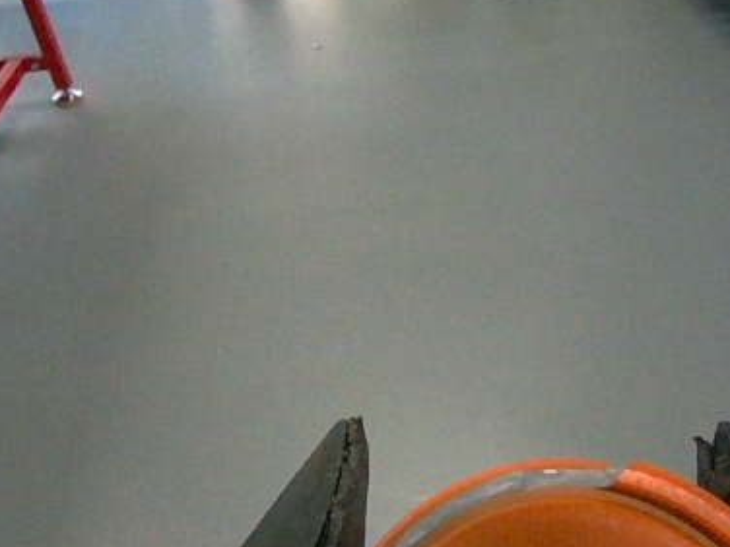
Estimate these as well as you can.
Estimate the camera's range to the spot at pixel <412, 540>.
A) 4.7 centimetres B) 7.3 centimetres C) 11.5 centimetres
B
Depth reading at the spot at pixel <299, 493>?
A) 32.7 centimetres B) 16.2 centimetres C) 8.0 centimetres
C
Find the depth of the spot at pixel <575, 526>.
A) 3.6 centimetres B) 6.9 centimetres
B
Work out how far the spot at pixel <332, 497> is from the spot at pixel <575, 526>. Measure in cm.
2.3 centimetres.
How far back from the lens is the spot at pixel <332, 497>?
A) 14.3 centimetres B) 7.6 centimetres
B
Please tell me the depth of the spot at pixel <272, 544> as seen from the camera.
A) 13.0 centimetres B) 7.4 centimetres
B
